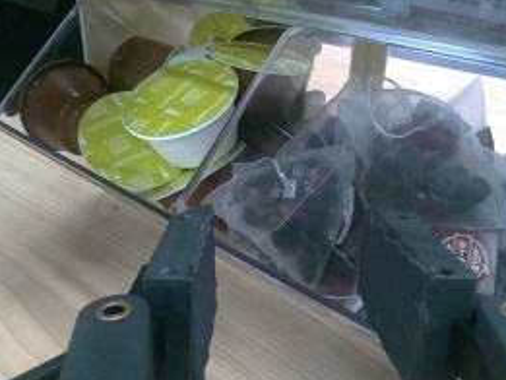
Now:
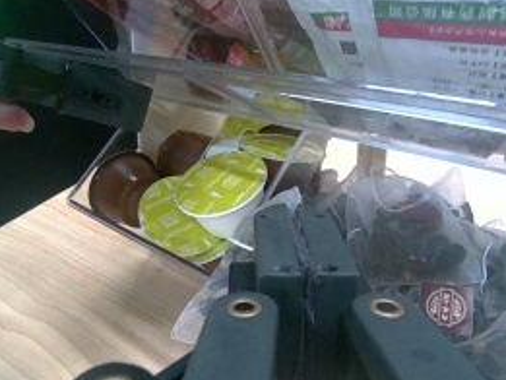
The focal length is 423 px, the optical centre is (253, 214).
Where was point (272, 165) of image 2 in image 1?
[244, 76]
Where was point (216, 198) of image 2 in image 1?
[173, 116]
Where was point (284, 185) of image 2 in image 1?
[258, 101]
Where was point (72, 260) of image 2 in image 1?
[15, 195]
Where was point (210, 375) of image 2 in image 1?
on the gripper
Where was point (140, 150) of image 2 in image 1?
[87, 61]
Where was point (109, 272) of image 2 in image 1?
[57, 209]
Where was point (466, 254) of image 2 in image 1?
[489, 192]
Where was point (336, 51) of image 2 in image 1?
out of view
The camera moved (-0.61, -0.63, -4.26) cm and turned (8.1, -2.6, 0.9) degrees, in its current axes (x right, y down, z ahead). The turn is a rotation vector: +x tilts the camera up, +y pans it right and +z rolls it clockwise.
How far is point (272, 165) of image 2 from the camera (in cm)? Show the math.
Same point in image 1: (244, 76)
Lens distortion: small
With the camera's turn undone = (244, 76) rotated by (-8.1, 2.6, -0.9) degrees = (262, 140)
Disparity in y = 140 - 165 = -25 px
Pixels from centre = 140 - 214 = -74 px
Depth = (focal length * move down - pixels from centre * move ahead) / disparity = (423 * (-0.63) - (-74) * (-4.26)) / (-25) = (-266.49 - 315.24) / (-25) = -581.73 / (-25) = 23.3 cm
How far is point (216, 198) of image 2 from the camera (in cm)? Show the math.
Same point in image 1: (173, 116)
Lens distortion: small
With the camera's turn undone = (173, 116) rotated by (-8.1, 2.6, -0.9) degrees = (193, 179)
Disparity in x = 193 - 216 = -23 px
Pixels from centre = 193 - 253 = -60 px
Depth = (focal length * move right - pixels from centre * move ahead) / disparity = (423 * (-0.61) - (-60) * (-4.26)) / (-23) = (-258.03 - 255.6) / (-23) = -513.63 / (-23) = 22.3 cm
